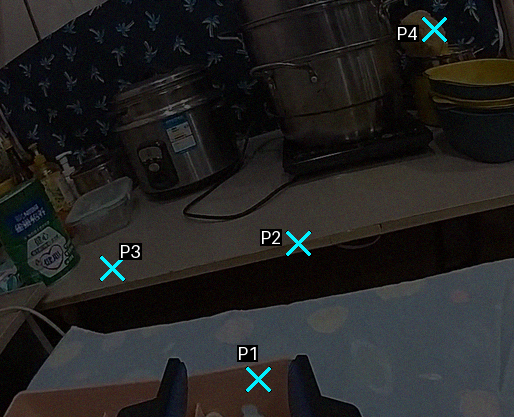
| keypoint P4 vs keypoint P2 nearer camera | keypoint P2 |
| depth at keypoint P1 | 20.6 centimetres |
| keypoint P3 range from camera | 67.8 centimetres |
